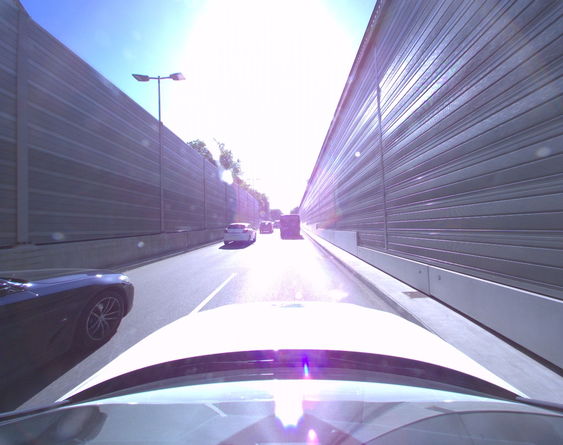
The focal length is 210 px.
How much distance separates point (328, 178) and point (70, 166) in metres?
11.1

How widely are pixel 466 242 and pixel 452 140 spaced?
148 cm

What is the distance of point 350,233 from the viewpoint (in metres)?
8.51

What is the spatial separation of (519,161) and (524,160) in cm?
5

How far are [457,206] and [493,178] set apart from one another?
2.06ft

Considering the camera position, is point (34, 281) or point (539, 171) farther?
point (34, 281)

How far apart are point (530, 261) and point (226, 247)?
11781mm

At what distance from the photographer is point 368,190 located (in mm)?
6419

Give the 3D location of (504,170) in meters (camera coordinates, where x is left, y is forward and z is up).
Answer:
(-2.45, 2.36, 0.57)

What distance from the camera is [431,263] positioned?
3.70 m

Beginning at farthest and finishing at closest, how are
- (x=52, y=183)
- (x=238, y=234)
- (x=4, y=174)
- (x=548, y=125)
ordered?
1. (x=238, y=234)
2. (x=52, y=183)
3. (x=4, y=174)
4. (x=548, y=125)

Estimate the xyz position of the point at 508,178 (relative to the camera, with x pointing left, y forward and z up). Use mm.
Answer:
(-2470, 2337, 463)

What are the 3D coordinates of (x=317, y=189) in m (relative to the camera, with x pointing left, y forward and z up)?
(-2.80, 18.78, 2.78)

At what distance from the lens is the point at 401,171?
4530mm

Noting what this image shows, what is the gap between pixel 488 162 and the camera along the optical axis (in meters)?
2.56

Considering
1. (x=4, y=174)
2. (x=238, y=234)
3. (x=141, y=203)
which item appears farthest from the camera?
(x=238, y=234)

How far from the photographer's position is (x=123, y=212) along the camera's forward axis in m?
7.49

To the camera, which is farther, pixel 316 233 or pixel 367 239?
pixel 316 233

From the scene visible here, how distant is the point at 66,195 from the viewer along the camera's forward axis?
222 inches

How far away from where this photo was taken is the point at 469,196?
9.34ft

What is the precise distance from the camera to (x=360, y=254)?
7392 millimetres

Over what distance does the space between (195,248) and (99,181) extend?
5681mm
